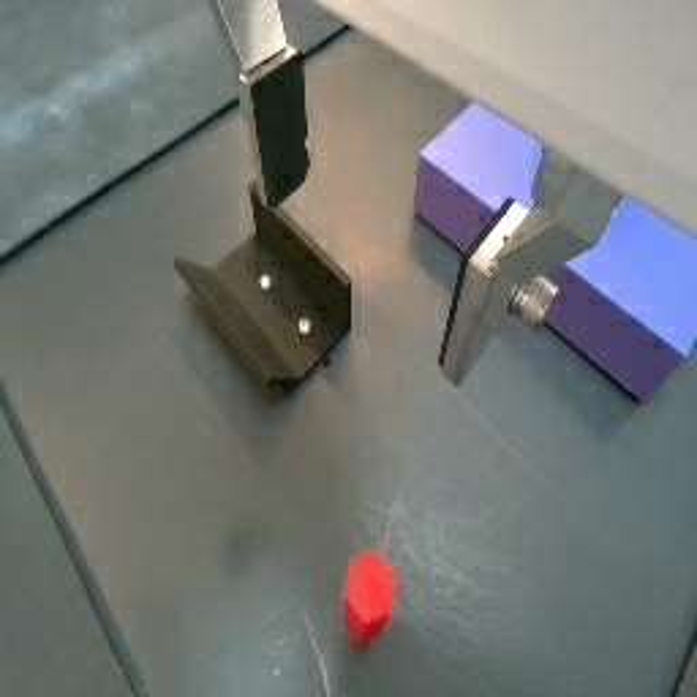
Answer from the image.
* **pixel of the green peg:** Not found
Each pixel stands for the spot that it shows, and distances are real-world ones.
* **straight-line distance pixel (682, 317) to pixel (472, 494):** 6.9 inches
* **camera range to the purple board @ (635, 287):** 12.2 inches
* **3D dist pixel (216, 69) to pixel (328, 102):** 5.1 inches
